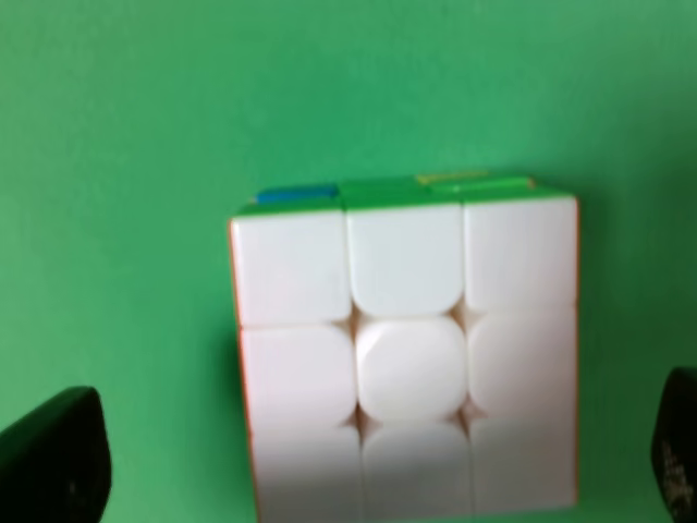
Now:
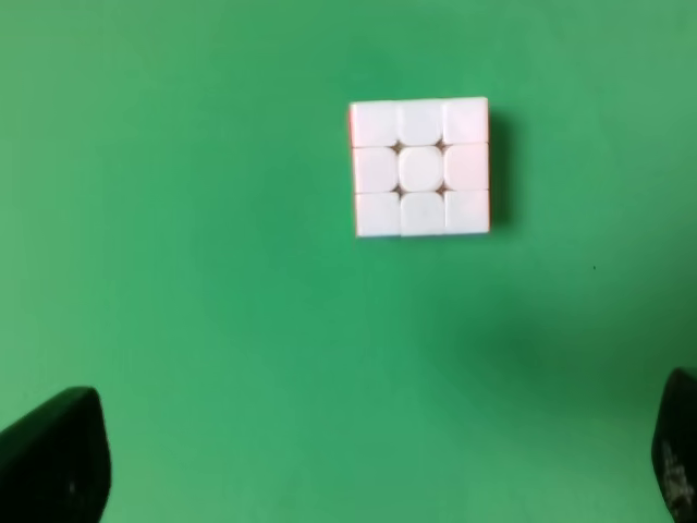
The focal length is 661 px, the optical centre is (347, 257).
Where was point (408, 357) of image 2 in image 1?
out of view
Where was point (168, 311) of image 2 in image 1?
out of view
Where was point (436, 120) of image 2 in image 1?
[448, 257]
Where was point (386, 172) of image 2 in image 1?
[326, 381]
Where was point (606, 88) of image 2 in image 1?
out of view
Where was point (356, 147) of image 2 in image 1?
[248, 327]
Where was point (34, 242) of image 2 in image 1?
out of view
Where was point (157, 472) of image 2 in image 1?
out of view
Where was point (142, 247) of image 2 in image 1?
out of view
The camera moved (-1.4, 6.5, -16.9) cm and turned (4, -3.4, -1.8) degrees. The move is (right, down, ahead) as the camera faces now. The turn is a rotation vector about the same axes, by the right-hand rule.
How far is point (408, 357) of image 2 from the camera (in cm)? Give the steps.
Match in image 1: out of view, so can't triangulate
Depth by eye ≈ 34.6 cm
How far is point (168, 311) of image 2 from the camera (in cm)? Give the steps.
Match in image 1: out of view, so can't triangulate
Depth by eye ≈ 34.5 cm
